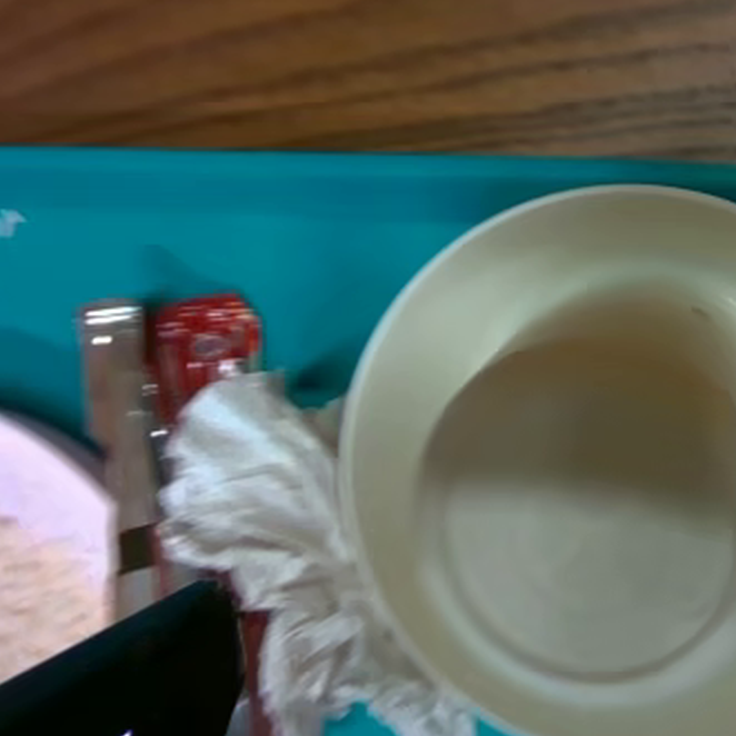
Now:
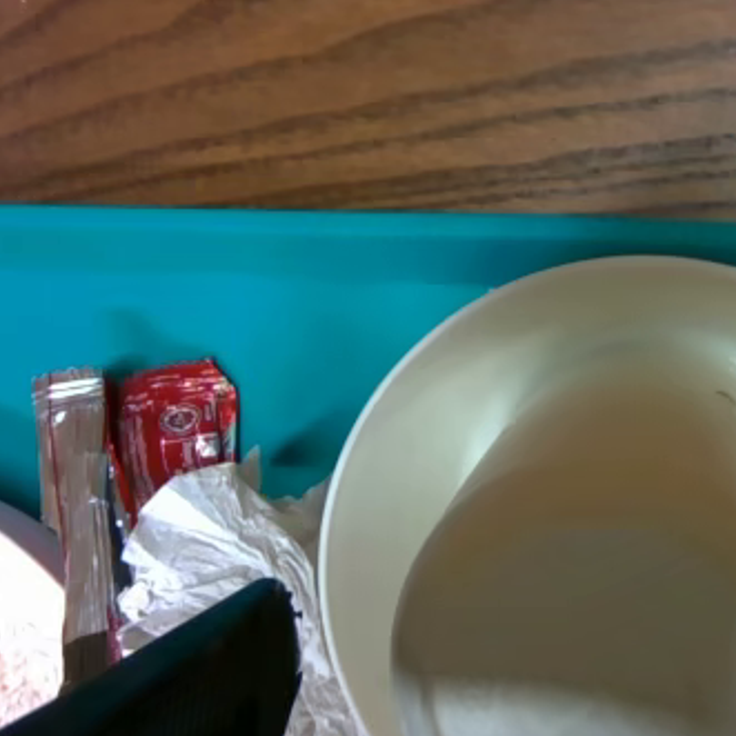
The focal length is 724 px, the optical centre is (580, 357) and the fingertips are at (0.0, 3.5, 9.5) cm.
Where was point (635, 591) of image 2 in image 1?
[614, 440]
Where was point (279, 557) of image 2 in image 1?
[303, 455]
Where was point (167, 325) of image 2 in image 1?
[195, 262]
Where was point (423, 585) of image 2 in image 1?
[439, 442]
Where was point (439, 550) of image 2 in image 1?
[449, 425]
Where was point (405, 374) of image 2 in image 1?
[423, 286]
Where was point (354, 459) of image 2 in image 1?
[377, 360]
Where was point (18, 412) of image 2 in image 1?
[58, 343]
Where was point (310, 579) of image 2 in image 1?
[331, 470]
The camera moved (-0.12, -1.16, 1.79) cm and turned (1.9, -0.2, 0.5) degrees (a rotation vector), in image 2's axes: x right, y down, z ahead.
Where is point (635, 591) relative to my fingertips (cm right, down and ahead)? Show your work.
Same point in image 1: (614, 440)
Lens distortion: small
With the camera's turn undone = (614, 440) rotated by (-1.9, 0.2, -0.5) degrees = (618, 464)
Shift in y = 464 - 591 = -127 px
Pixels from centre = 464 - 357 = 107 px
Depth = (focal length * move down - pixels from centre * move ahead) / shift = (724 * (-1.16) - 107 * 1.79) / (-127) = (-839.84 - 191.53) / (-127) = -1031.37 / (-127) = 8.1 cm
Right of the camera = (x - centre x) * depth / focal length = (635 - 580) * 8.1 / 724 = 0.6 cm
Down from the camera = (y - centre y) * depth / focal length = (591 - 357) * 8.1 / 724 = 2.6 cm
Offset = (right, down, depth) - fingertips = (0.6, 2.6, 8.1) - (0.0, 3.5, 9.5) = (0.6, -0.9, -1.4) cm
Would closing now pinch that exact spot? maybe
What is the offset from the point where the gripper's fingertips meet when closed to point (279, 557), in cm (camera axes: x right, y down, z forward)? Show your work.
Same point in image 1: (303, 455)
Lens distortion: small
With the camera's turn undone = (303, 455) rotated by (-1.9, 0.2, -0.5) degrees = (305, 482)
Shift in y = 482 - 557 = -75 px
Pixels from centre = 482 - 357 = 125 px
Depth = (focal length * move down - pixels from centre * move ahead) / shift = (724 * (-1.16) - 125 * 1.79) / (-75) = (-839.84 - 223.75) / (-75) = -1063.59 / (-75) = 14.2 cm
Right of the camera = (x - centre x) * depth / focal length = (279 - 580) * 14.2 / 724 = -5.9 cm
Down from the camera = (y - centre y) * depth / focal length = (557 - 357) * 14.2 / 724 = 3.9 cm
Offset = (right, down, depth) - fingertips = (-5.9, 3.9, 14.2) - (0.0, 3.5, 9.5) = (-5.9, 0.4, 4.7) cm
Would closing now pinch that exact spot? no
